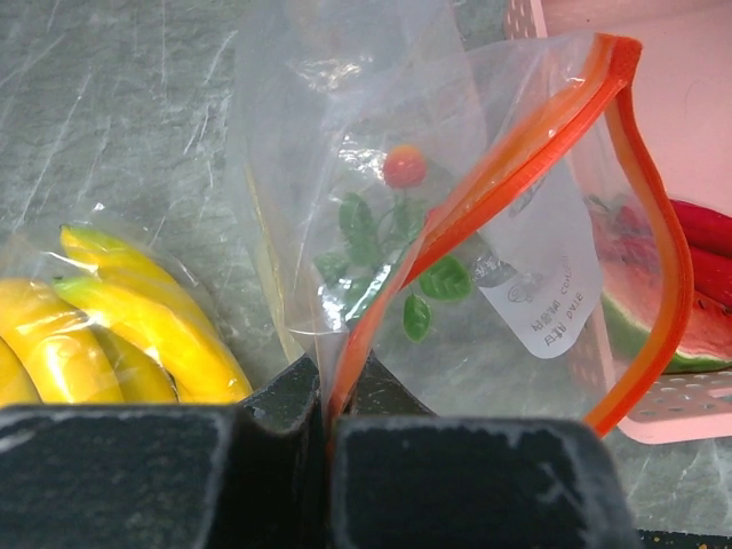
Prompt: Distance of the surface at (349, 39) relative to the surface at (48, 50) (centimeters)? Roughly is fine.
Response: 24 centimeters.

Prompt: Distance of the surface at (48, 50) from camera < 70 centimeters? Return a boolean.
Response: True

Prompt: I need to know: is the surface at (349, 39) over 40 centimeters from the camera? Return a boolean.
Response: False

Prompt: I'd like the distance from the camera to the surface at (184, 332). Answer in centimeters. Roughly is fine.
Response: 26 centimeters.

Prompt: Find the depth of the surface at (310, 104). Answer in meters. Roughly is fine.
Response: 0.32 meters.

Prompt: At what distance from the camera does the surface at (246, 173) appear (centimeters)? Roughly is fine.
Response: 33 centimeters.

